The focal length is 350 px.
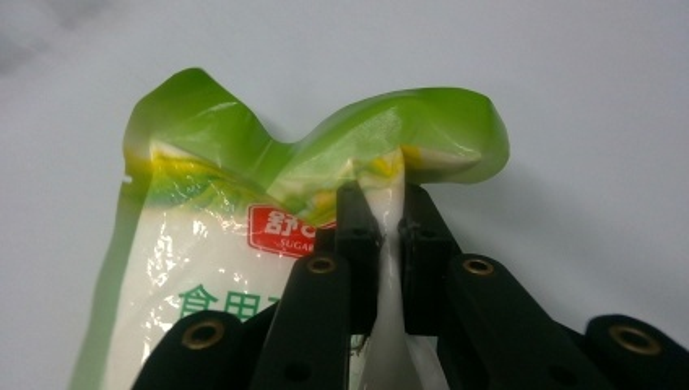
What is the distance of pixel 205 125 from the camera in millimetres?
118

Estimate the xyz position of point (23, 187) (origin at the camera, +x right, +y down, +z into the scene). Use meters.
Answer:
(-0.160, -0.003, 0.175)

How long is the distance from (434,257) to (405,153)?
0.145 ft

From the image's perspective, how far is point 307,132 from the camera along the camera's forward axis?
175 millimetres

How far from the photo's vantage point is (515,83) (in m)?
0.177

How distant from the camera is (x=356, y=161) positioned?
107mm

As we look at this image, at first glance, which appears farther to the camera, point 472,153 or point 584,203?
point 584,203

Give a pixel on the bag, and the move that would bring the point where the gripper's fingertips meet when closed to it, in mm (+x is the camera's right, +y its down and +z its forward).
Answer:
(325, 212), offset (-14, -2, -14)

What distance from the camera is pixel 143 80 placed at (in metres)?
0.203

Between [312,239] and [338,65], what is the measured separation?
0.428ft

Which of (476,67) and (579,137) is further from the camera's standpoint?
(476,67)

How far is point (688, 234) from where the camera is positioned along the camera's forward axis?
0.443 feet

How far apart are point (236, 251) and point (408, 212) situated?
46 mm

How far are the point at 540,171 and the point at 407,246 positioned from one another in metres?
0.105

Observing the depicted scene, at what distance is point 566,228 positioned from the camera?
0.141m

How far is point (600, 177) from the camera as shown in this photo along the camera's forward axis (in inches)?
5.87

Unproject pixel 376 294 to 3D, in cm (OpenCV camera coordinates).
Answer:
(0.7, 2.2, 7.9)

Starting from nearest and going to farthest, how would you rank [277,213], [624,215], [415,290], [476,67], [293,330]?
[293,330] → [415,290] → [277,213] → [624,215] → [476,67]
